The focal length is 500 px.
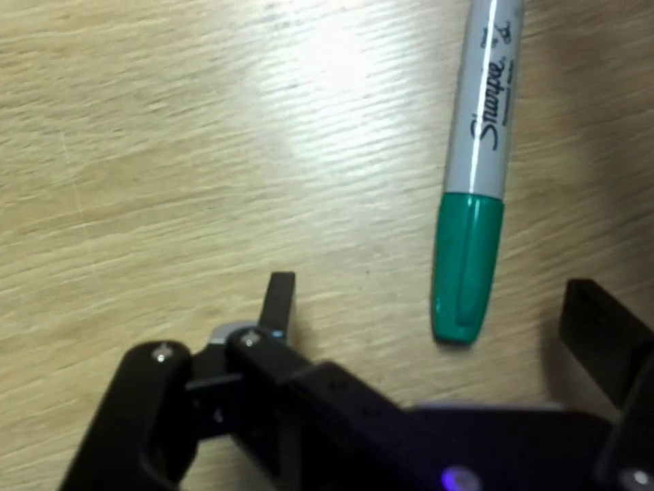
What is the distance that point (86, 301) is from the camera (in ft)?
0.64

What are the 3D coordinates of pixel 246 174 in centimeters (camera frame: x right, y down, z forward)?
(-3.1, -2.7, 19.4)

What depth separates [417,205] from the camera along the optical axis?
0.621ft

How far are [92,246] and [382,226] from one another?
0.372ft

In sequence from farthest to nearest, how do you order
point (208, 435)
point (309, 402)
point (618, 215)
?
point (618, 215) → point (208, 435) → point (309, 402)

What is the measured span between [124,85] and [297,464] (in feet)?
0.54

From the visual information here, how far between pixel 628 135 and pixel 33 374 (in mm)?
244

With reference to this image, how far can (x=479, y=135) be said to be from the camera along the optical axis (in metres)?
0.18

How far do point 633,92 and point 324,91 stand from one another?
11.6 cm

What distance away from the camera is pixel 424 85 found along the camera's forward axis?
0.19m

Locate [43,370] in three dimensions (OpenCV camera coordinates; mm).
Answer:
(-110, 48, 193)

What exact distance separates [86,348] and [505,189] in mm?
171

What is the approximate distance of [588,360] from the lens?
0.14 meters

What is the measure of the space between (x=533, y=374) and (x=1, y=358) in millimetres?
203

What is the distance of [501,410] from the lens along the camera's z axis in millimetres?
96

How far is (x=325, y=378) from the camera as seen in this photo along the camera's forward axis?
0.306ft

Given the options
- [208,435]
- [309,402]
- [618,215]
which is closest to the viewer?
[309,402]

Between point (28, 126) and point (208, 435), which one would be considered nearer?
point (208, 435)

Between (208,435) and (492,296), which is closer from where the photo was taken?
(208,435)

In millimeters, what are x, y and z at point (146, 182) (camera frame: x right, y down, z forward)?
(-71, -25, 197)

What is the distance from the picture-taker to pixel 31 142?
0.658 feet

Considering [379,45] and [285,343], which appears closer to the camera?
[285,343]

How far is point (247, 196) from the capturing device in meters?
0.19
